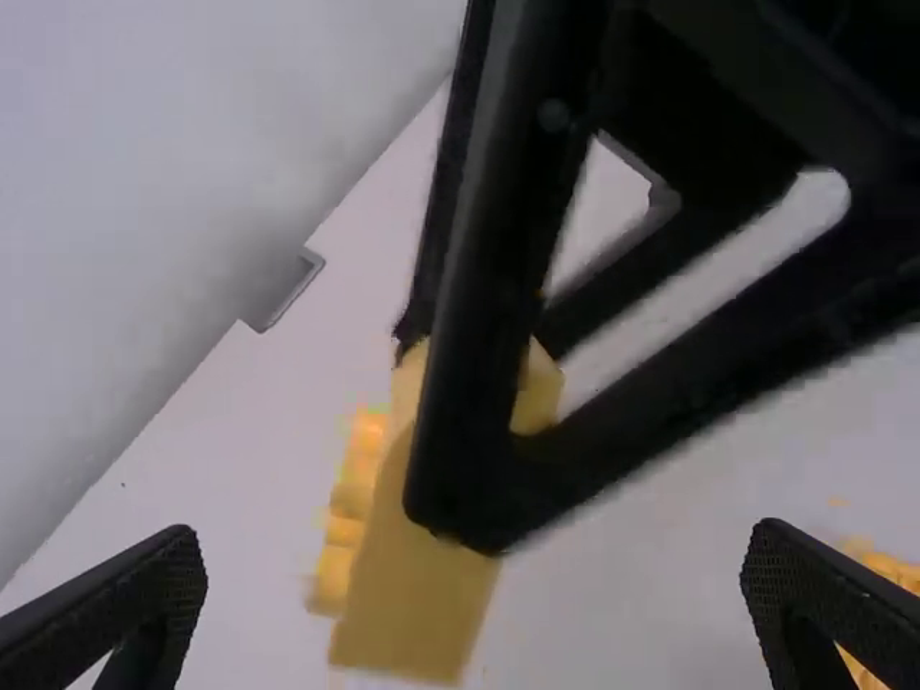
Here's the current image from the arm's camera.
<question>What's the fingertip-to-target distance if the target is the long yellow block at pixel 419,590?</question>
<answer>0.015 metres</answer>
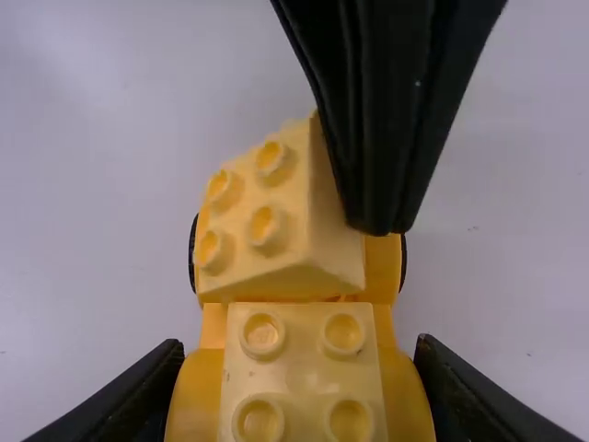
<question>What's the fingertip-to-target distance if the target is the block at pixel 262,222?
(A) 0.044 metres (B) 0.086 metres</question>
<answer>(A)</answer>
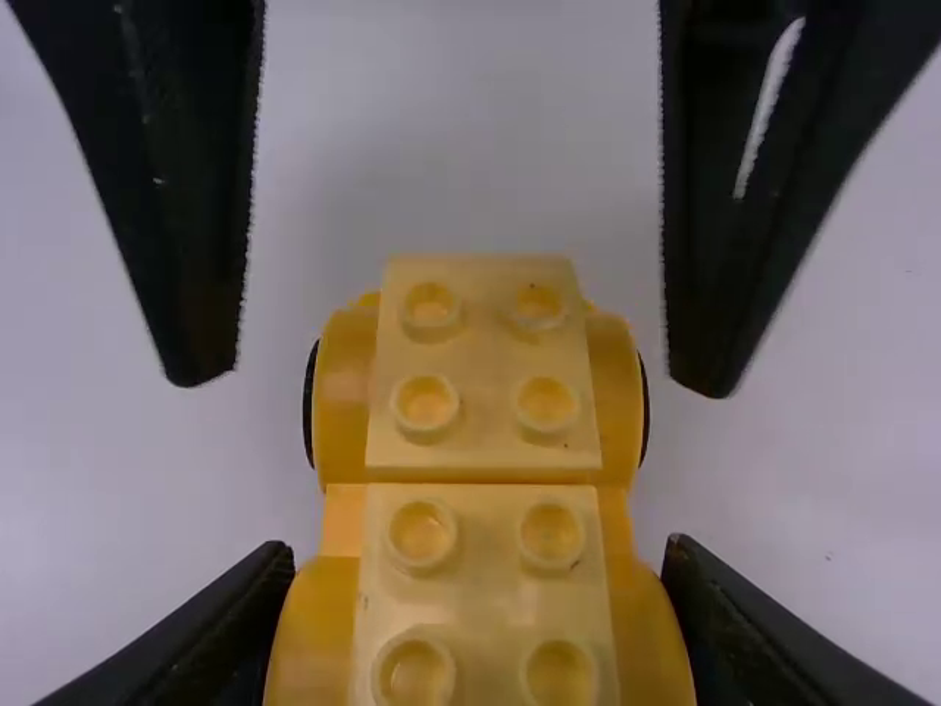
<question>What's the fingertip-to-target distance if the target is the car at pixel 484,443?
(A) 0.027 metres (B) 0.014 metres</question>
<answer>(A)</answer>
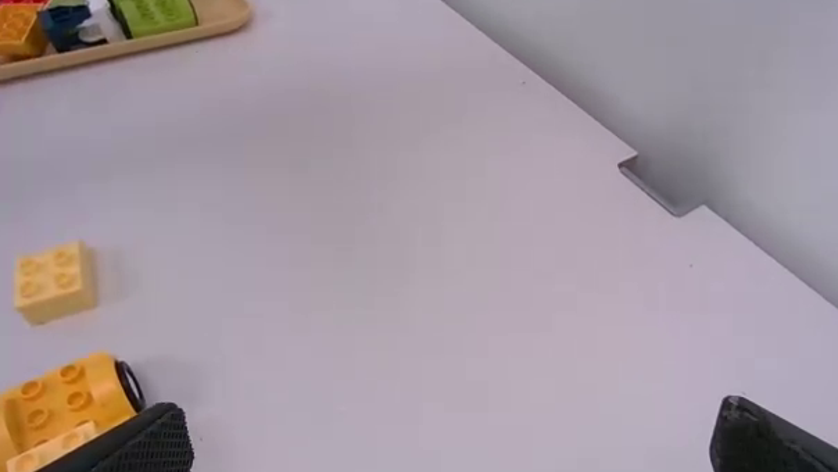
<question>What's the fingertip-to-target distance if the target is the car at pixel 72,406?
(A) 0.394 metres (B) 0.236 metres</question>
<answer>(B)</answer>
